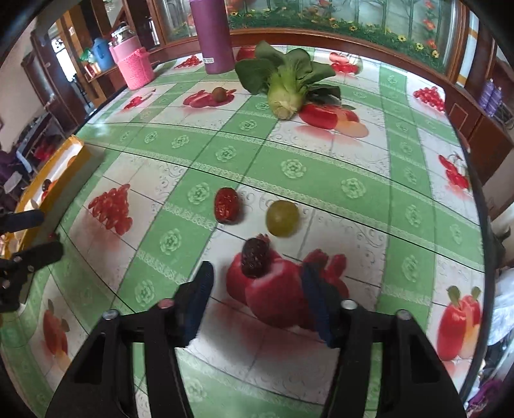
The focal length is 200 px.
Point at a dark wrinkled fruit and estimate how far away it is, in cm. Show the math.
Pixel: (256, 249)
Opposite edges: (255, 237), (255, 277)
Span in the image = 277 - 237 = 40 px
Real span ~ 2.7 cm
Depth = focal length * real span / span in the image = 200 * 2.7 / 40 = 13.5 cm
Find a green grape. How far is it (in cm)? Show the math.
Pixel: (282, 215)
Opposite edges: (282, 200), (282, 236)
Span in the image = 236 - 200 = 36 px
Real span ~ 2.5 cm
Depth = focal length * real span / span in the image = 200 * 2.5 / 36 = 13.9 cm
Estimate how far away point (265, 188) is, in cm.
16.6
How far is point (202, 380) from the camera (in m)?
0.097
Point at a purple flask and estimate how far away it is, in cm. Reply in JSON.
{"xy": [218, 49], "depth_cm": 27.1}
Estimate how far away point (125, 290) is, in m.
0.132
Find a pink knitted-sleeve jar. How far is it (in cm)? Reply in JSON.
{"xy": [136, 70], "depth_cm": 31.5}
